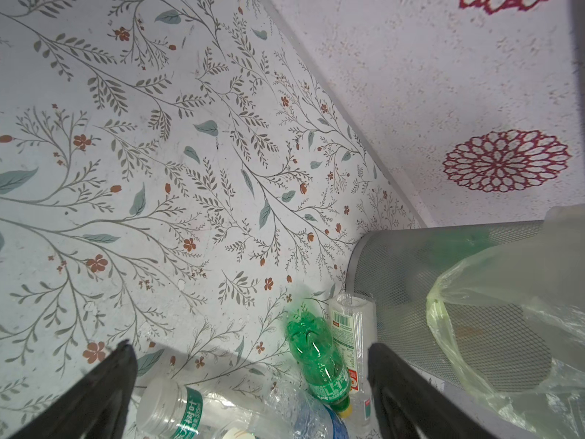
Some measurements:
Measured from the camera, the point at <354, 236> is 49.3 centimetres away.
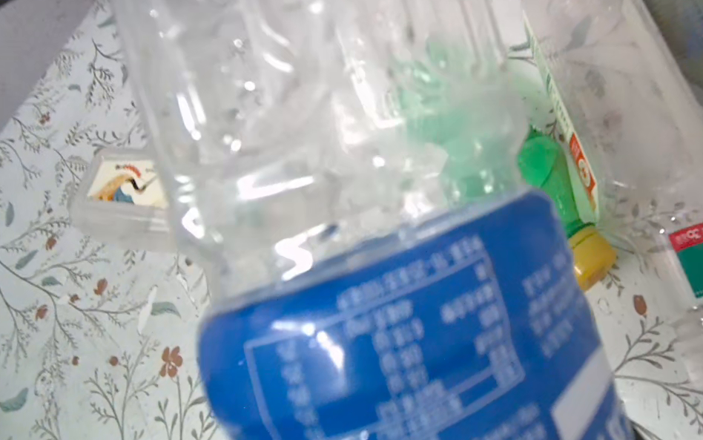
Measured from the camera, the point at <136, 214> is 43.6 centimetres away.
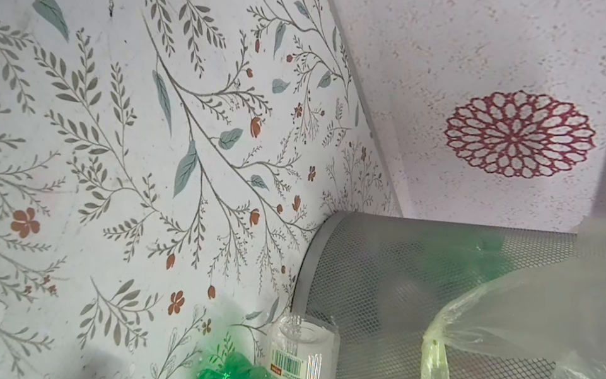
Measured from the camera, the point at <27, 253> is 20.0 centimetres away.
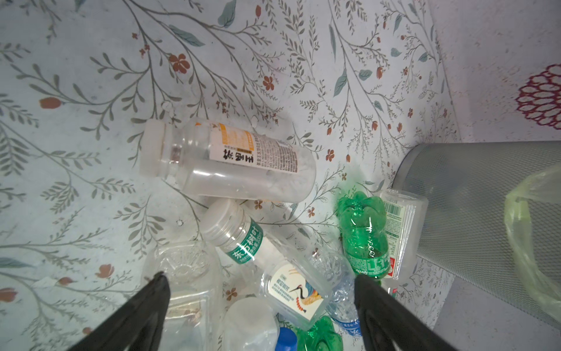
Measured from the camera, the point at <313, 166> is 19.0 centimetres away.
